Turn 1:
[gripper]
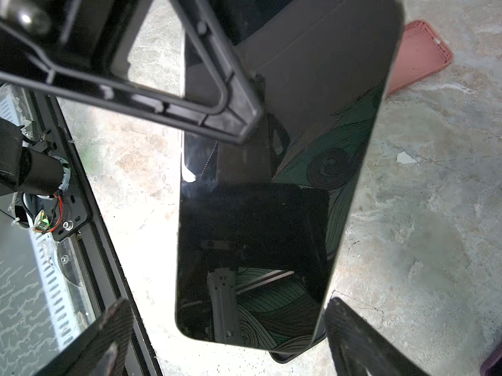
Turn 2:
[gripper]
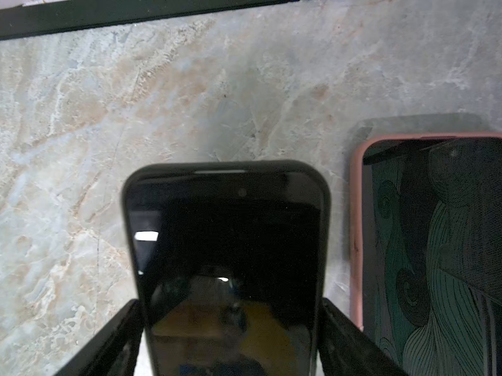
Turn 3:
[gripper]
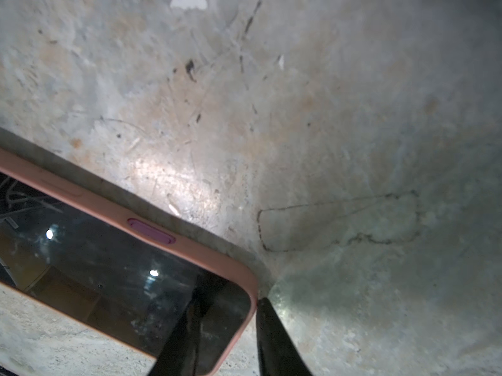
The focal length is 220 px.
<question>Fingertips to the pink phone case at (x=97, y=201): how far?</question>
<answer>7.0 cm</answer>
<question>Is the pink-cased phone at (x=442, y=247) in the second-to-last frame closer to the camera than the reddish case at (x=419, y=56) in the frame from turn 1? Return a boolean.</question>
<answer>true</answer>
